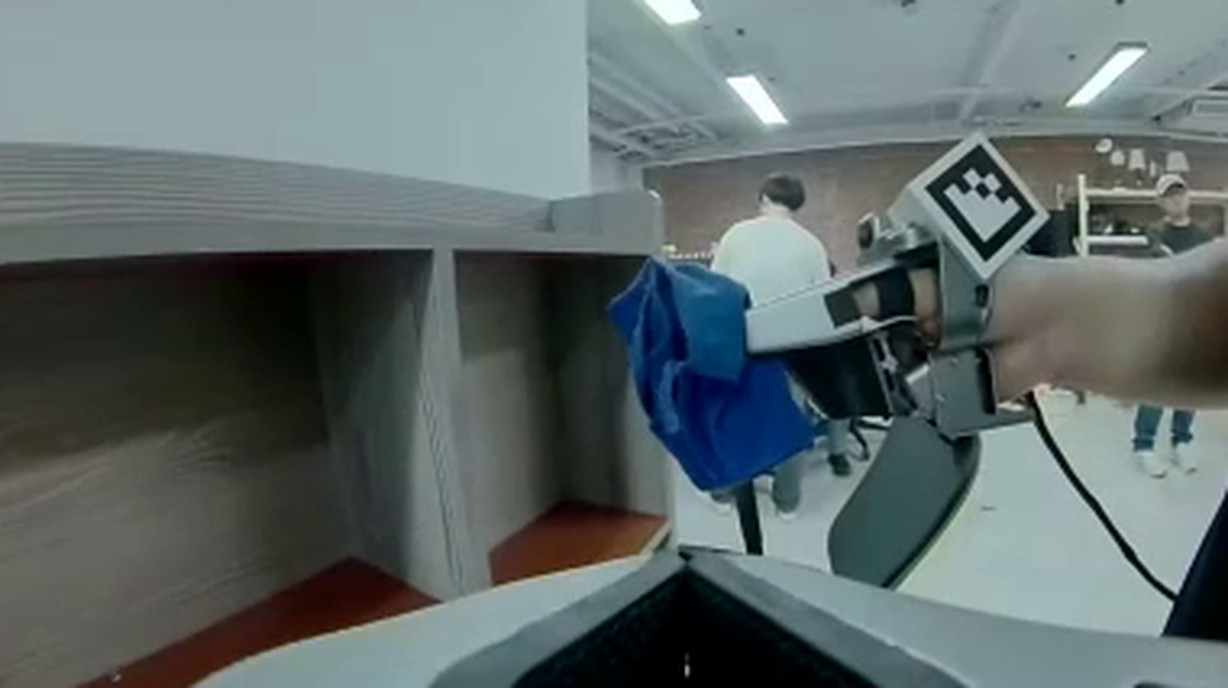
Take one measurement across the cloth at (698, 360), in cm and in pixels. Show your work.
True span ≈ 13.2 cm
Edge pixels: (647, 261), (759, 476)
Apparent span = √((759 - 647)² + (476 - 261)²) = 242 px
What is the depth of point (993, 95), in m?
3.802
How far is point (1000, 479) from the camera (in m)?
2.443
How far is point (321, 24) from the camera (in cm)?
26.5
